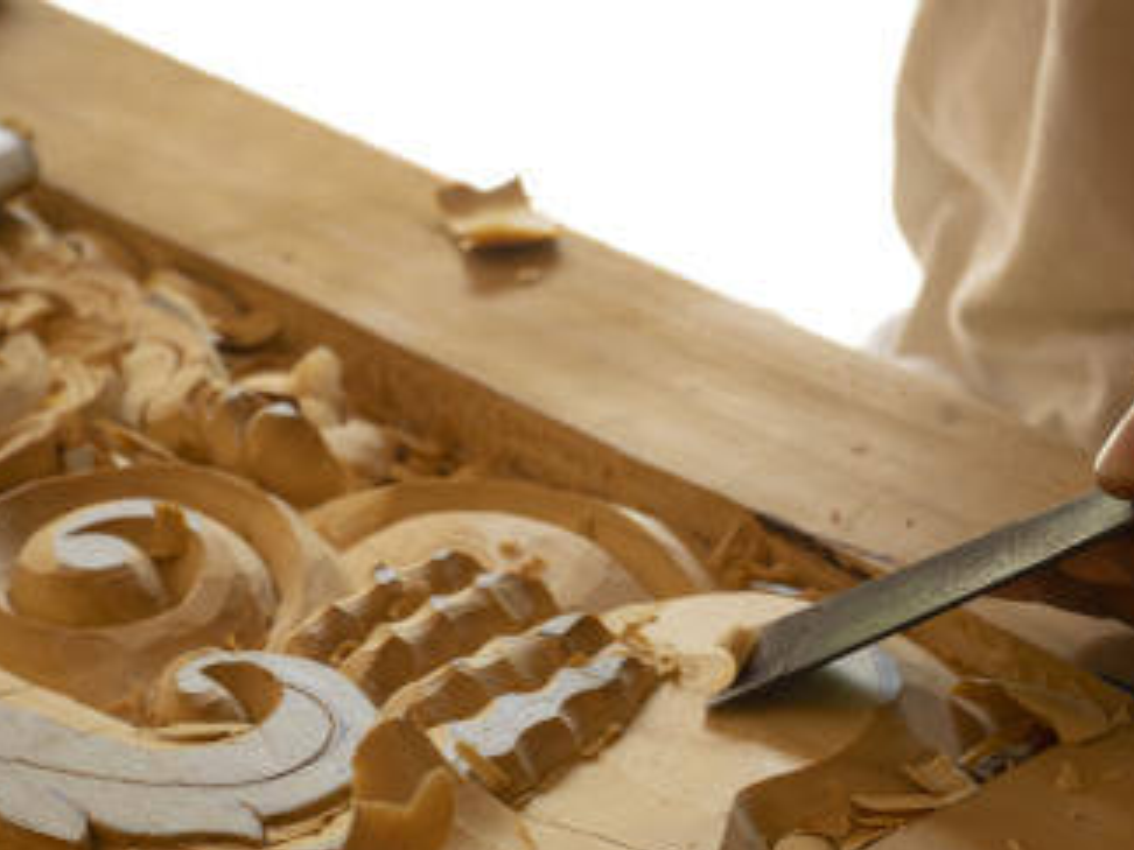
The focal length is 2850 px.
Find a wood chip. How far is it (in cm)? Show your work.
Pixel: (491, 218)
Edges: (439, 204), (558, 232)
Apparent span = √((558 − 439)² + (232 − 204)²) = 122 px
Real span ≈ 2.2 cm
Depth = focal length × real span ÷ apparent span = 2850 × 2.2 ÷ 122 = 51.4 cm
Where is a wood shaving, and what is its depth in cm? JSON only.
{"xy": [383, 823], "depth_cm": 35.2}
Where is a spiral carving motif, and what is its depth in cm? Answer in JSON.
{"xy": [120, 578], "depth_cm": 41.4}
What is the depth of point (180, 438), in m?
0.459
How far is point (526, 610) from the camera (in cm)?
42.0
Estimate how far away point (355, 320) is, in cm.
48.9
